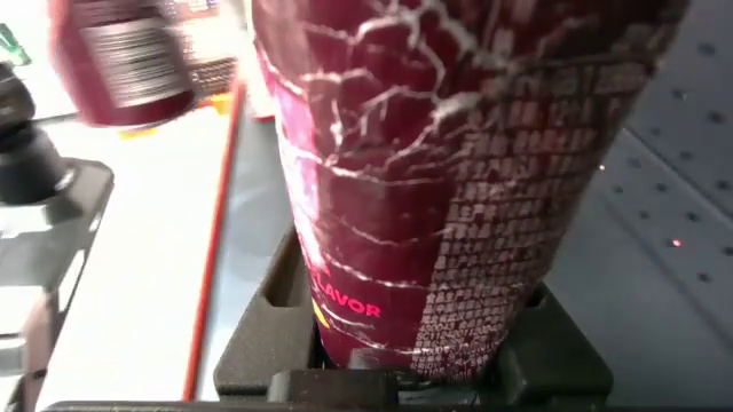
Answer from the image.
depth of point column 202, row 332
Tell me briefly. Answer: Seen from the camera, point column 202, row 332 lies at a depth of 234 mm.
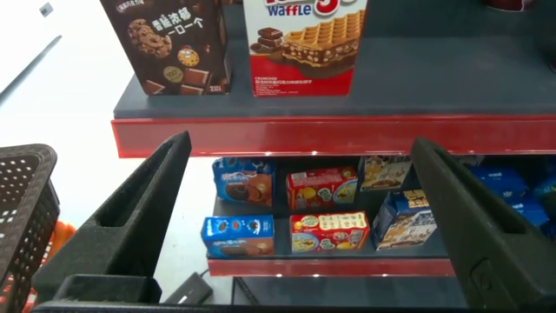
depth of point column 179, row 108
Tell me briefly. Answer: Seen from the camera, point column 179, row 108 lies at a depth of 254 mm.
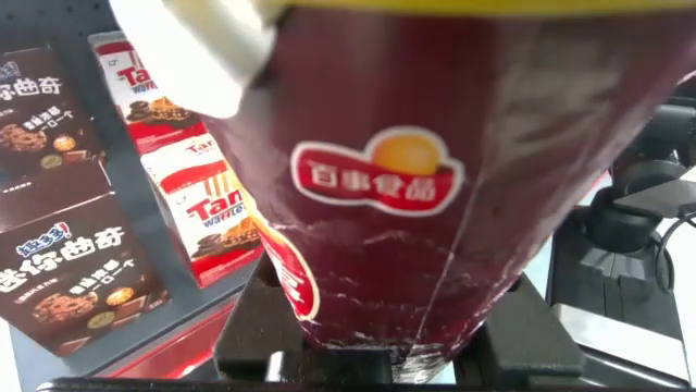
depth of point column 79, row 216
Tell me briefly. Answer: Seen from the camera, point column 79, row 216 lies at a depth of 195 mm.
